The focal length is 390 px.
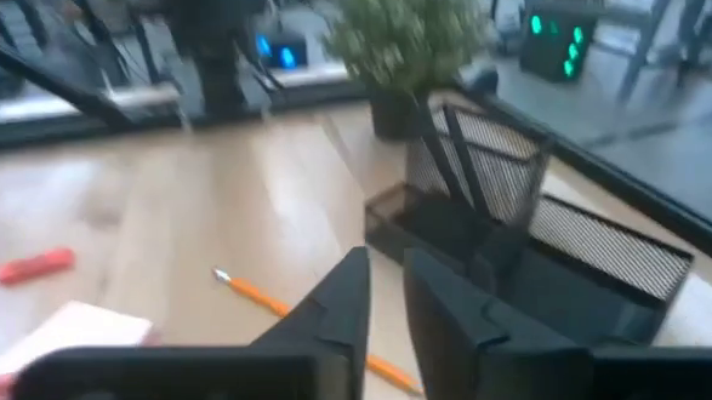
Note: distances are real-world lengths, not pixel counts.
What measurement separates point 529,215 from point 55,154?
1.802 feet

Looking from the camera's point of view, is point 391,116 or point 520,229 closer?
point 520,229

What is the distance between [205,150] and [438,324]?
0.472m

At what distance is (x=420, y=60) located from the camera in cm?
38.8

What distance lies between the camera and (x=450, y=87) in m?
0.650

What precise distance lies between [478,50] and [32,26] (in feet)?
5.708

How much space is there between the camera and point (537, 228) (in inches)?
13.06

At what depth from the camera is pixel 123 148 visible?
49.7 cm

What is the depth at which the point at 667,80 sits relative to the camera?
317.6 centimetres

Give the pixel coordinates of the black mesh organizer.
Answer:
(537, 247)

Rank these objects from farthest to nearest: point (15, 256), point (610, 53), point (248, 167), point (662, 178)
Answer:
point (610, 53) → point (662, 178) → point (248, 167) → point (15, 256)

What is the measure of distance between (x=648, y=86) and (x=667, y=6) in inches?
26.59

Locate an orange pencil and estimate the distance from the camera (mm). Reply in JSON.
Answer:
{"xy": [256, 293], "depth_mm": 296}

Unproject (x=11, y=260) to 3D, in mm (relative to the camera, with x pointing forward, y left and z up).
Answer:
(334, 297, -52)

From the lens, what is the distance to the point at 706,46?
9.599 ft

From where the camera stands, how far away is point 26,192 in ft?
1.373

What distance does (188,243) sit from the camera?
1.146 feet

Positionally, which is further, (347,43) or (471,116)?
(347,43)

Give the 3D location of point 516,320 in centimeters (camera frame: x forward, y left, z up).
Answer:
(6.5, -2.7, -2.0)
